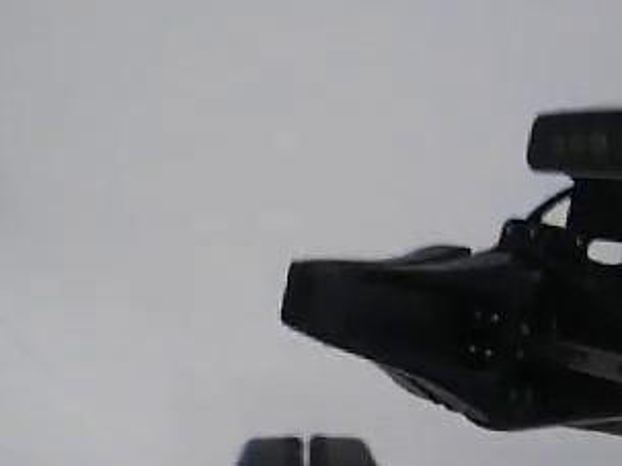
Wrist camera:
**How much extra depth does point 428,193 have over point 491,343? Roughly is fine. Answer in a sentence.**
Seen from the camera, point 428,193 lies further off than point 491,343 by about 17 inches.

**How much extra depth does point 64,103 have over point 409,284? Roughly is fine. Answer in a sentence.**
Seen from the camera, point 64,103 lies further off than point 409,284 by about 20 inches.

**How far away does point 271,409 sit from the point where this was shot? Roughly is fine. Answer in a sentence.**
The camera is separated from point 271,409 by 31 inches.

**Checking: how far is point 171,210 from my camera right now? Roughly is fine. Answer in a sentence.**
Judging by eye, point 171,210 is 32 inches from the camera.

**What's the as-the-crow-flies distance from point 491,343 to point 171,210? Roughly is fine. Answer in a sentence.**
Between point 491,343 and point 171,210, the distance is 21 inches.

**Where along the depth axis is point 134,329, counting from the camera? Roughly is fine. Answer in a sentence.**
From the viewpoint of this photo, point 134,329 is 32 inches away.

